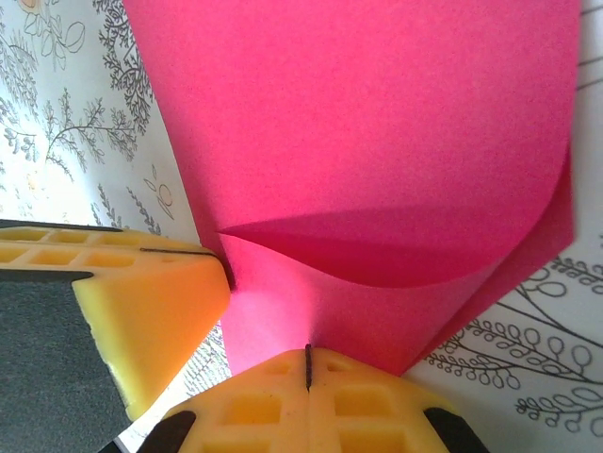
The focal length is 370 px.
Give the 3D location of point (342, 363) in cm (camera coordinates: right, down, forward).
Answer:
(0.8, 3.0, 8.0)

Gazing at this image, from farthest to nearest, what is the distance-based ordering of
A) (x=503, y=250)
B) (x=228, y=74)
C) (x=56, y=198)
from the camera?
1. (x=56, y=198)
2. (x=228, y=74)
3. (x=503, y=250)

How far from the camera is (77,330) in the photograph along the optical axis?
73mm

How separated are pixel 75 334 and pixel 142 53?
77 millimetres

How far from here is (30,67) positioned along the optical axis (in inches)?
6.69

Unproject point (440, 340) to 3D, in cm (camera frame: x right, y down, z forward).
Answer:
(2.5, 2.1, 6.7)

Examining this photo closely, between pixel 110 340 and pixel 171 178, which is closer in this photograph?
pixel 110 340

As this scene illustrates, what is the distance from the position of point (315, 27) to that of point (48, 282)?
0.068 meters

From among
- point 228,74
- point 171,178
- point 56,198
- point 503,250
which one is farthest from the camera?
point 56,198

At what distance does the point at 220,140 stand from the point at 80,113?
0.093m

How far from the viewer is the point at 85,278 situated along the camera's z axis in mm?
73

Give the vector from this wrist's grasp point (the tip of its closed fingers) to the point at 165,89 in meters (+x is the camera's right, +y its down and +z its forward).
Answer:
(-0.039, -0.073, 0.007)

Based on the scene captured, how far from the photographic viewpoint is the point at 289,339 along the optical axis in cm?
9.8

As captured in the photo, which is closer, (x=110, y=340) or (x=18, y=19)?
(x=110, y=340)

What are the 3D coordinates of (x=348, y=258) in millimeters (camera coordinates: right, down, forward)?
(9, 6, 75)

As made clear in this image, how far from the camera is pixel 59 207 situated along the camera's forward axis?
20.8 cm

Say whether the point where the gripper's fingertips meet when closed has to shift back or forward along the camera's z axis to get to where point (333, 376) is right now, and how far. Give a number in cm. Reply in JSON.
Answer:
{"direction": "back", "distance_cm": 1.9}

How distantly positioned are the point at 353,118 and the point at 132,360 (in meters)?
0.067

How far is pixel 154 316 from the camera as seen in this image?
0.083 m

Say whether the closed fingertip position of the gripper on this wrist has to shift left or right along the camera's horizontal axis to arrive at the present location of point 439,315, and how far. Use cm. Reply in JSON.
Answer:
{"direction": "right", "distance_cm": 2.3}

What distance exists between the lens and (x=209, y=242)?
0.110 m

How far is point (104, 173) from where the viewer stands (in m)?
0.149

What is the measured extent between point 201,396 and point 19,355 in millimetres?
37

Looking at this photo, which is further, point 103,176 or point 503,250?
point 103,176

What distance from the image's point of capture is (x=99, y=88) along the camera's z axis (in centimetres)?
12.9

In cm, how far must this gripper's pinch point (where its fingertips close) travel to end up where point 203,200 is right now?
5.4
